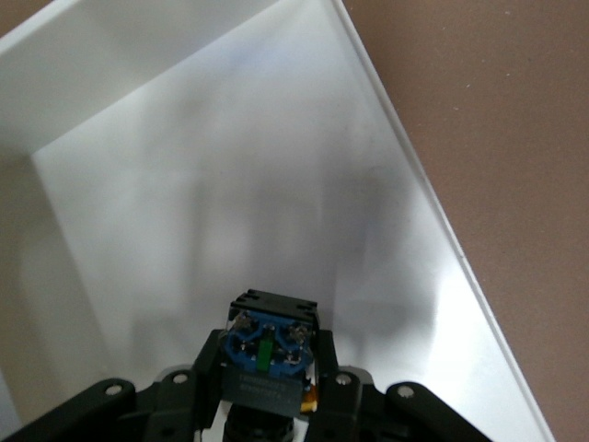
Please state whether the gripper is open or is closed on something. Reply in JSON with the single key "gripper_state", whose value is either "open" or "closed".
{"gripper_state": "closed"}
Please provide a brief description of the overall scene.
The view looks down into a white, straight-sided container with a glossy interior, beside which a plain brown surface is visible. At the bottom of the view, black mechanical fingers are positioned around a small black, blue and green component. Soft shadows and a bright reflection appear on the floor of the container.
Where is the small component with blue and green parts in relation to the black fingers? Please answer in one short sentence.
The component is between the two black fingers.
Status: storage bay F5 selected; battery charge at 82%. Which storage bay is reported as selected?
Bay F5.
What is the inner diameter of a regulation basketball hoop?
18 inches (about 46 cm).
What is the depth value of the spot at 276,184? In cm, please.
16.7
